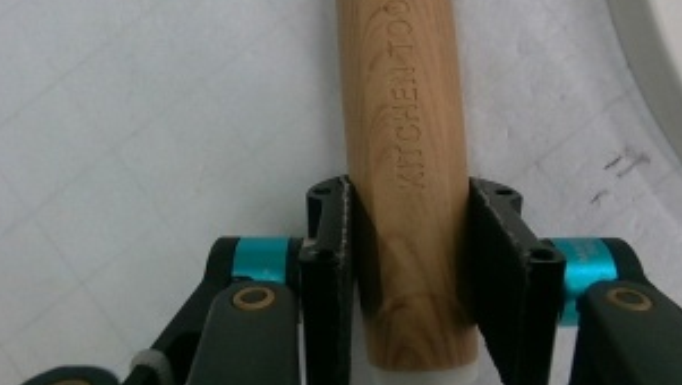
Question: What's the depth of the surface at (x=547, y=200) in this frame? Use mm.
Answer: 105 mm.

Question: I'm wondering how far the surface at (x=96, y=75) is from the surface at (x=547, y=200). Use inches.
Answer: 4.1 in.

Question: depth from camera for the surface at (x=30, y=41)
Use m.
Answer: 0.115 m.

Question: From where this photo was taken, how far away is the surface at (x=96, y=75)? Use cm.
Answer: 11.3 cm.

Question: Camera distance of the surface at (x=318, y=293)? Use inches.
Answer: 2.7 in.

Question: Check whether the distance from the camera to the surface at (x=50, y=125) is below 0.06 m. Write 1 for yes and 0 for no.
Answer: 0

